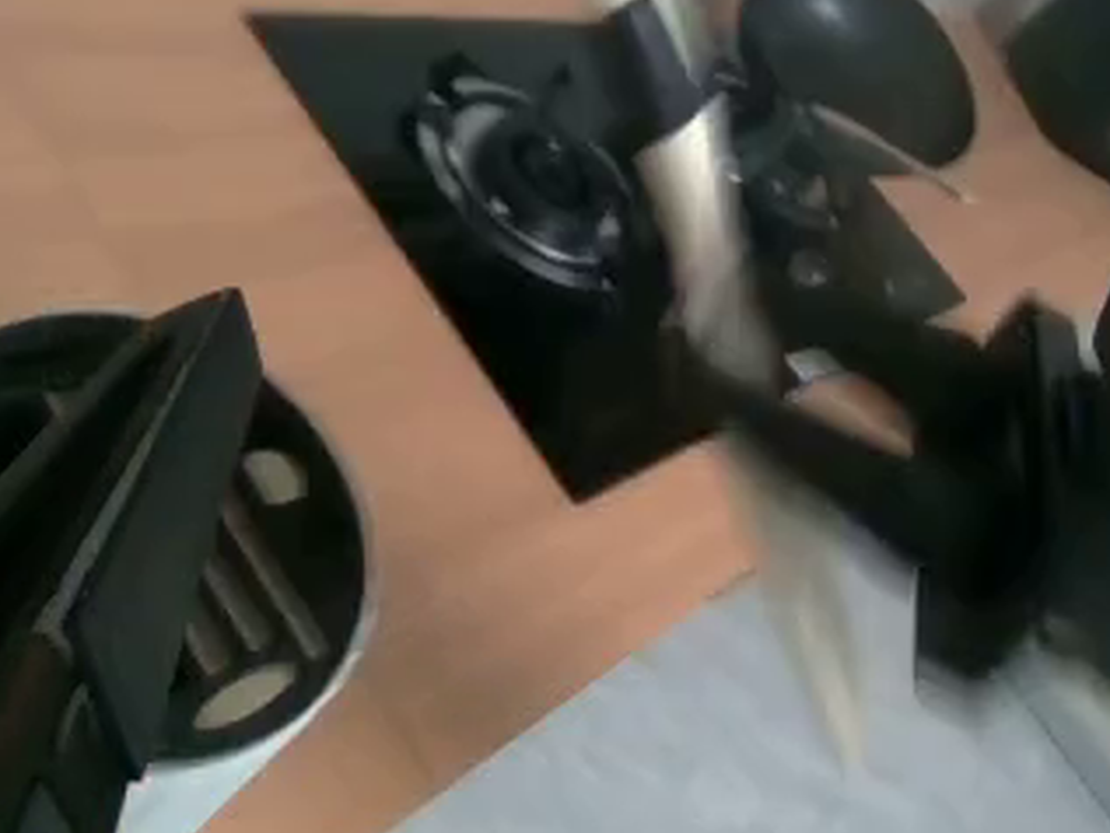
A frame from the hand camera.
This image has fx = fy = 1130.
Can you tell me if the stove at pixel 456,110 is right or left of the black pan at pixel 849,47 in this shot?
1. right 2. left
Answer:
2
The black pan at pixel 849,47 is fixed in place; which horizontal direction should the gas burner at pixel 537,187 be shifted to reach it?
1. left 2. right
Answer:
2
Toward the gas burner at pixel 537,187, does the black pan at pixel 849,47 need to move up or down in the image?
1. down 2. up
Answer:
1
